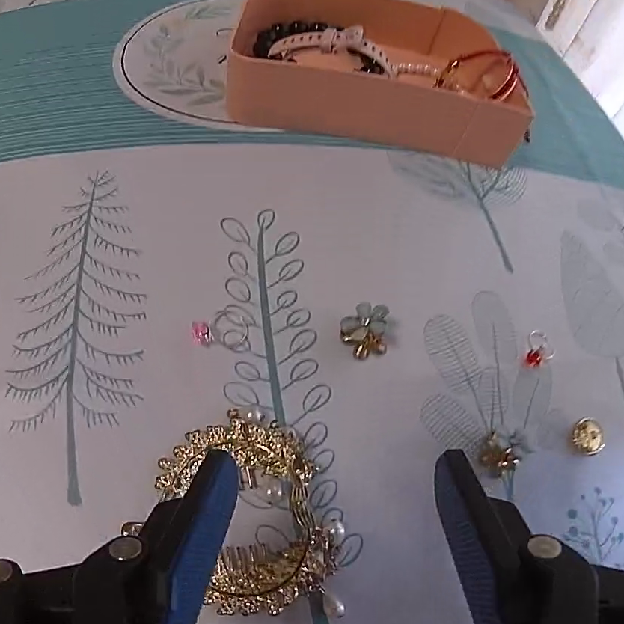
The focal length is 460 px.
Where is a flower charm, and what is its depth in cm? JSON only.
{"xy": [364, 331], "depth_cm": 19.9}
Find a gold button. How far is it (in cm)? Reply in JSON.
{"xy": [588, 435], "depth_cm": 19.8}
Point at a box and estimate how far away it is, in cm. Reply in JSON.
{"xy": [318, 97], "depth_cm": 22.6}
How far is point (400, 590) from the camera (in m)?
0.156
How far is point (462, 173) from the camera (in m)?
0.262
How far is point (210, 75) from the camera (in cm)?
25.9
